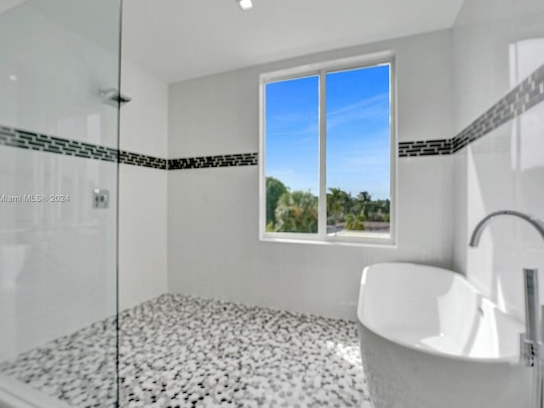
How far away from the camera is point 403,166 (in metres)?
2.54

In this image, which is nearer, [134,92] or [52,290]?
[52,290]

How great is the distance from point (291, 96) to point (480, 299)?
242cm

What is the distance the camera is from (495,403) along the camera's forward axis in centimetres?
98

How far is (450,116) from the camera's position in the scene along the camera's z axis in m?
2.42

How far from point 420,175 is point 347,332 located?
1516mm

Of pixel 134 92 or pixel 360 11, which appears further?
pixel 134 92

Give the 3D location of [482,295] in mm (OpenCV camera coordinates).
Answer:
(1234, 541, 1687)

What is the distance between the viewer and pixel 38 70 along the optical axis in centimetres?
169

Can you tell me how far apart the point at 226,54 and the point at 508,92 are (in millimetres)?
2340

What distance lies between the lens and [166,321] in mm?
2589

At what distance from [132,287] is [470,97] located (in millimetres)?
3476

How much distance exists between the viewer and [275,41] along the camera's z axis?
255 cm

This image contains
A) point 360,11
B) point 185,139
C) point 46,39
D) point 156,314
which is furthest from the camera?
point 185,139

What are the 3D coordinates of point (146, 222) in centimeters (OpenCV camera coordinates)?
(-144, 21, 311)

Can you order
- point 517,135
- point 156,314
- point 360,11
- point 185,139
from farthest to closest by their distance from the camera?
1. point 185,139
2. point 156,314
3. point 360,11
4. point 517,135

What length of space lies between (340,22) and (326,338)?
8.57 ft

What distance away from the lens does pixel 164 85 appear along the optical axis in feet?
11.0

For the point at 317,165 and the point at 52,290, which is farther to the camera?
the point at 317,165

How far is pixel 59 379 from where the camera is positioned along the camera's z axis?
1471 mm

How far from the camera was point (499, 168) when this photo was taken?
1577 mm

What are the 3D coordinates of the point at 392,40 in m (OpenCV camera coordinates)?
(1.10, -1.50, 2.55)

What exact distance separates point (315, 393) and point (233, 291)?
1.59 metres
